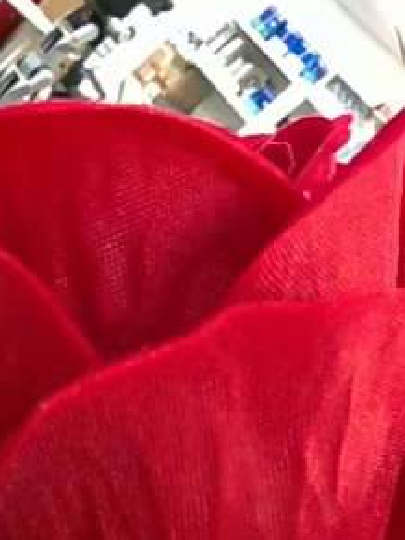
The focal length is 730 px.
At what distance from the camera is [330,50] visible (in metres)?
5.804

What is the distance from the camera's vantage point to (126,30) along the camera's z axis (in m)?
3.912

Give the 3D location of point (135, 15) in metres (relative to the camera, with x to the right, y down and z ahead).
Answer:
(-0.351, -1.327, 3.843)

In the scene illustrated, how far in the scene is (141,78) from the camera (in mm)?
5791

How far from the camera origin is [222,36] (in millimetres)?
5866

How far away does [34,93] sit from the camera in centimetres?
420.0

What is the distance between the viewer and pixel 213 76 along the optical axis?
5.775 metres

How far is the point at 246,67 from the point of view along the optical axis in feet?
18.986

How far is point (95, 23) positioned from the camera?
3.927 metres

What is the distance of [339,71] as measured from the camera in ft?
18.866

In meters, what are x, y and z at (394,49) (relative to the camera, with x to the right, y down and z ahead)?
(1.534, -1.767, 5.975)
